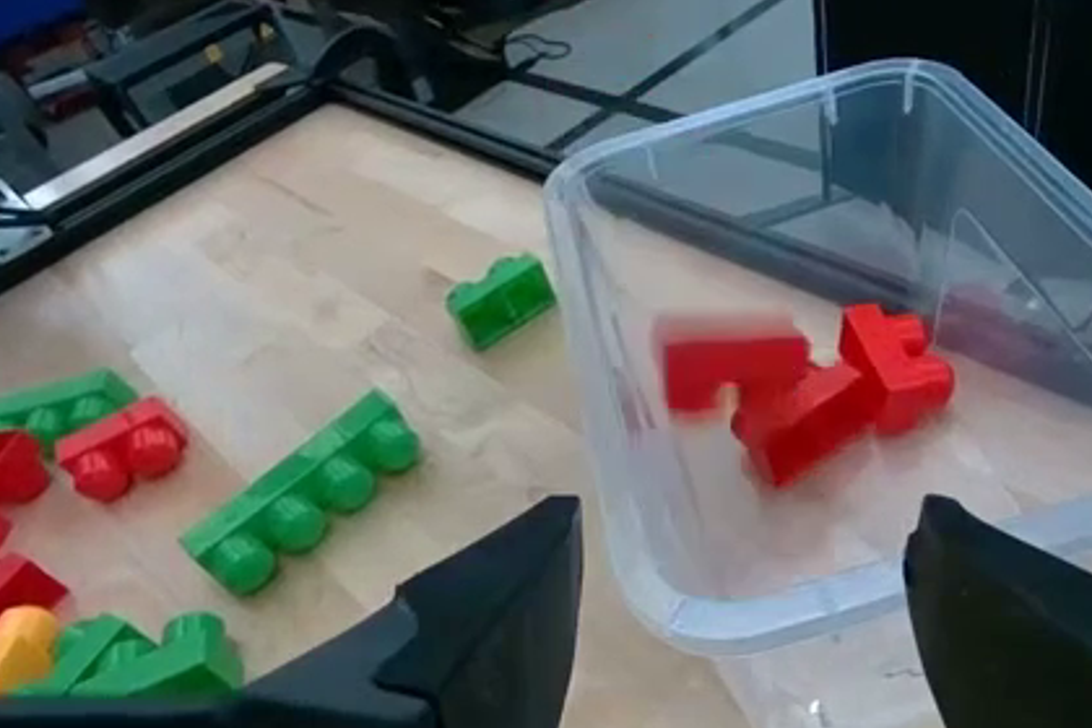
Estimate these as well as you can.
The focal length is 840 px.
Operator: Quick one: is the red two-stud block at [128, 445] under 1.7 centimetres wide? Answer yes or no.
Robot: No.
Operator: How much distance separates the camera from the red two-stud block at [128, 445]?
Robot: 49.5 centimetres.
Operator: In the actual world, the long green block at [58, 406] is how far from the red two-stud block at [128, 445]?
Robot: 8.9 centimetres.
